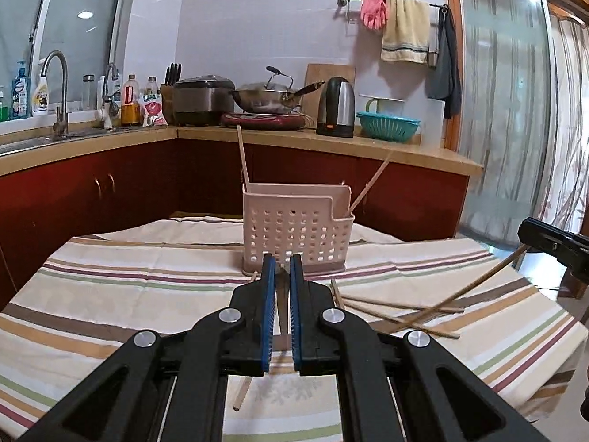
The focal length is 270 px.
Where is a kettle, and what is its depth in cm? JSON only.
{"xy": [336, 107], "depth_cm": 95.1}
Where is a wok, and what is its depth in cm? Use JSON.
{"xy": [265, 94], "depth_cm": 107.6}
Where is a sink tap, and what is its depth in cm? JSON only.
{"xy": [64, 86], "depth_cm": 83.4}
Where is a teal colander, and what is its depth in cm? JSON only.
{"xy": [389, 127], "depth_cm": 102.6}
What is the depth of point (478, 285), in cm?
40.7
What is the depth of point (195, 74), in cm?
158.5
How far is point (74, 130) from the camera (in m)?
1.008
